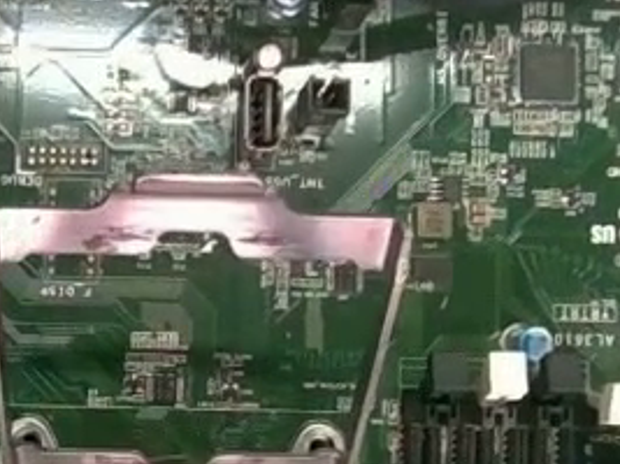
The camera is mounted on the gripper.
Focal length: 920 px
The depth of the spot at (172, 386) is 17.4 centimeters.
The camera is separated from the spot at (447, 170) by 19.1 centimeters.
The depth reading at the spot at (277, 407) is 17.7 centimeters.
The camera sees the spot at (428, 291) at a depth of 18.6 centimeters.
